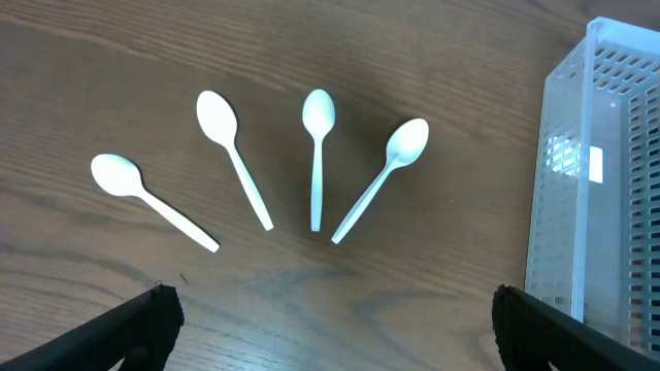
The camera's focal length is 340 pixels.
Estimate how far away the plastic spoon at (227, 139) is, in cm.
37.6
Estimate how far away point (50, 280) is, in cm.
31.8
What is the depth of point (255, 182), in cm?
35.9
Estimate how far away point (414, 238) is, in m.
0.35
